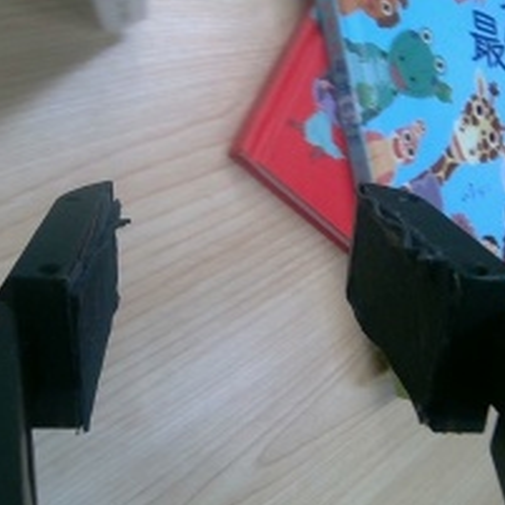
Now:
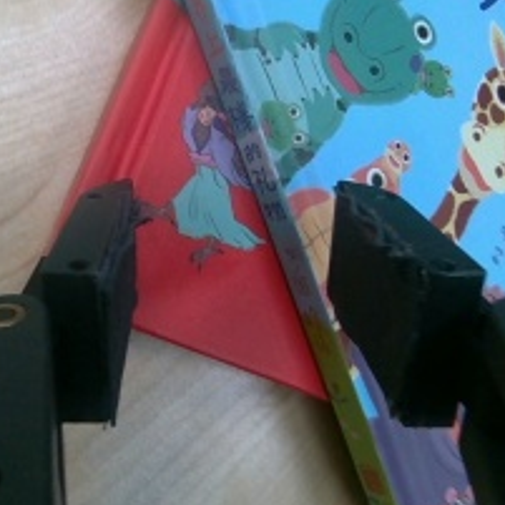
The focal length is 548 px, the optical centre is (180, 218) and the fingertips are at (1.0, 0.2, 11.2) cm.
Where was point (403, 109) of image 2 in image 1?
[424, 103]
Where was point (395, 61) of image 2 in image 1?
[424, 77]
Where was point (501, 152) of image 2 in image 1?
[474, 141]
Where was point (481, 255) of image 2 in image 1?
[454, 195]
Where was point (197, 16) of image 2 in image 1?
[328, 31]
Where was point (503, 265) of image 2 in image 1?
[467, 203]
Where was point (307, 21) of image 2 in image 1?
[383, 45]
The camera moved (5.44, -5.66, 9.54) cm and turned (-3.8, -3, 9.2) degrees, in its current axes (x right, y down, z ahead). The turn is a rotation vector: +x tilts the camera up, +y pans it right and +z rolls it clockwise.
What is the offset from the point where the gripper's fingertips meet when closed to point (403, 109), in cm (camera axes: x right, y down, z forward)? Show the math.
In image 1: (424, 103)
Lens distortion: small
With the camera's turn undone = (424, 103) rotated by (3.8, 3, -9.2) degrees = (438, 19)
Parallax in y = 19 - 109 = -90 px
Pixels from centre = 19 - 218 = -199 px
Depth = (focal length · move down - pixels from centre · move ahead) / parallax = (548 · (-5.66) - (-199) · 9.54) / (-90) = (-3101.68 - (-1898.46)) / (-90) = -1203.22 / (-90) = 13.4 cm
Right of the camera = (x - centre x) · depth / focal length = (403 - 180) · 13.4 / 548 = 5.5 cm
Down from the camera = (y - centre y) · depth / focal length = (109 - 218) · 13.4 / 548 = -2.7 cm
Offset = (right, down, depth) - fingertips = (5.5, -2.7, 13.4) - (1.0, 0.2, 11.2) = (4.5, -2.9, 2.2) cm
Would the fingertips close on that exact spot? no
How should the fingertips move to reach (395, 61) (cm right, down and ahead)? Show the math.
In image 1: (424, 77)
Lens distortion: small
With the camera's turn undone = (424, 77) rotated by (3.8, 3, -9.2) degrees = (435, -8)
Parallax in y = -8 - 61 = -69 px
Pixels from centre = -8 - 218 = -226 px
Depth = (focal length · move down - pixels from centre · move ahead) / parallax = (548 · (-5.66) - (-226) · 9.54) / (-69) = (-3101.68 - (-2156.04)) / (-69) = -945.64 / (-69) = 13.7 cm
Right of the camera = (x - centre x) · depth / focal length = (395 - 180) · 13.7 / 548 = 5.4 cm
Down from the camera = (y - centre y) · depth / focal length = (61 - 218) · 13.7 / 548 = -3.9 cm
Offset = (right, down, depth) - fingertips = (5.4, -3.9, 13.7) - (1.0, 0.2, 11.2) = (4.4, -4.1, 2.5) cm
Would the fingertips close on that exact spot? no
